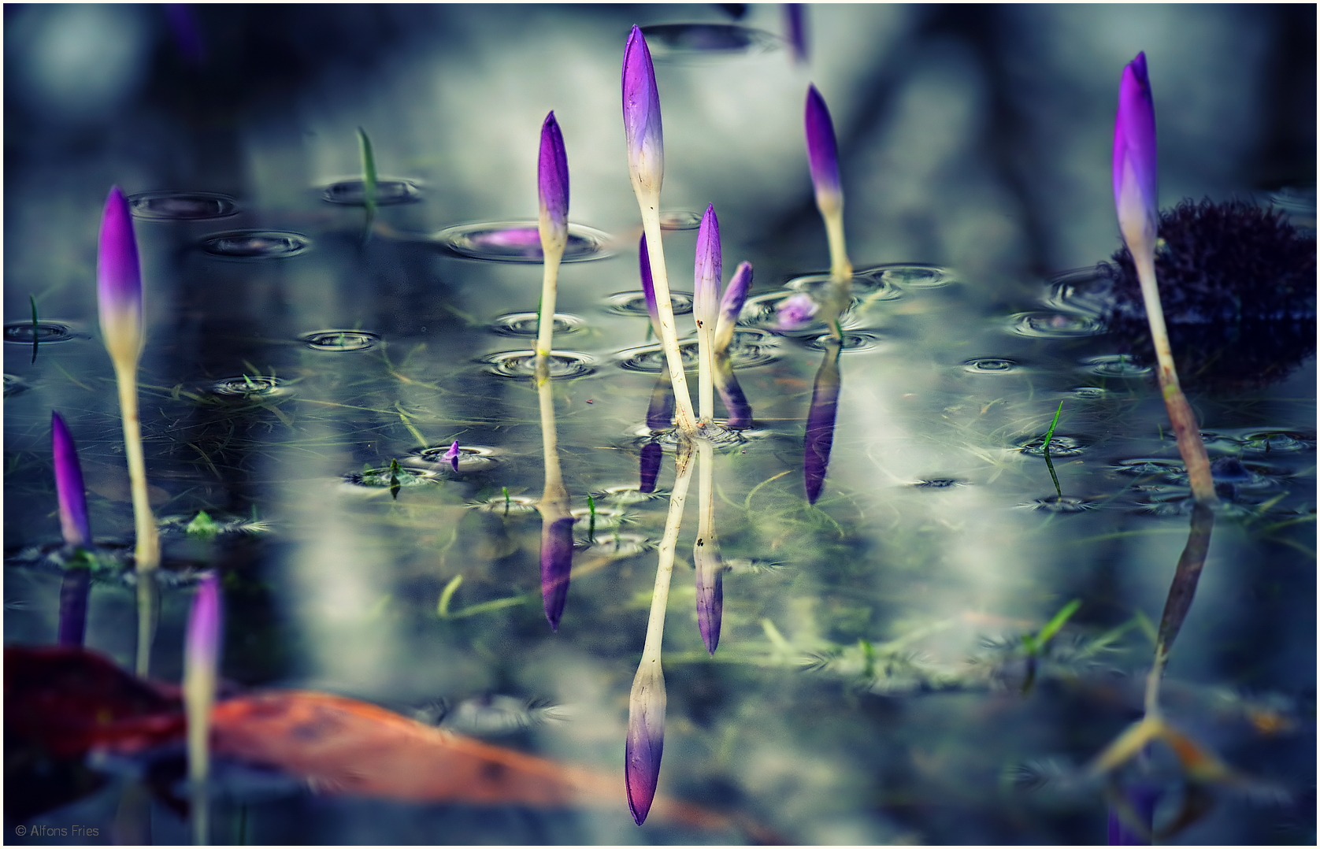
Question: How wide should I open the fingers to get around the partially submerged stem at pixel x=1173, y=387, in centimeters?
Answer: About 0.4 centimeters

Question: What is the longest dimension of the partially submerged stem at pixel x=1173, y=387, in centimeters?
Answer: About 5.2 centimeters

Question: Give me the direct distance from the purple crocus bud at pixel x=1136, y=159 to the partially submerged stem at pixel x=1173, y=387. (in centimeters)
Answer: About 4.7 centimeters

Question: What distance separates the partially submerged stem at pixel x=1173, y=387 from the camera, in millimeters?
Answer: About 387 millimeters

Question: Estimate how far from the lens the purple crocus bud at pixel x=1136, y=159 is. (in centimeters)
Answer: About 37.4 centimeters

